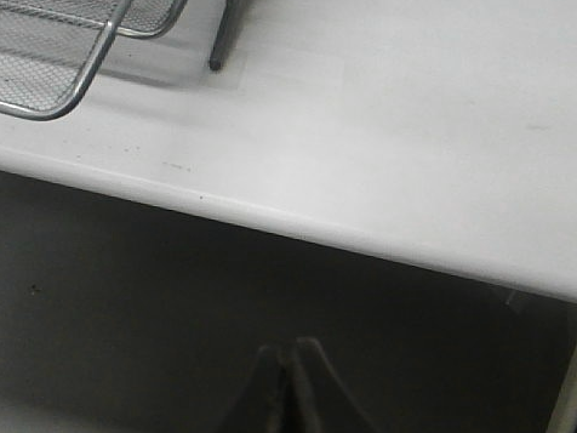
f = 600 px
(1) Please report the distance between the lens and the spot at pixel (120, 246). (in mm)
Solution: 1184mm
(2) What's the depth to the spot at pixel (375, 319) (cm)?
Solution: 112.8cm
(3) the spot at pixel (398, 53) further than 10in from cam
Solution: yes
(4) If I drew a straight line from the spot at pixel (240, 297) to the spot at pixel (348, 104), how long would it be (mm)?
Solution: 745mm
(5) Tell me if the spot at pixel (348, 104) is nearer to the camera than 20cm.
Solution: no
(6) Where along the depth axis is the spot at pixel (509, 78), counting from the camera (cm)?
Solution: 47.3cm
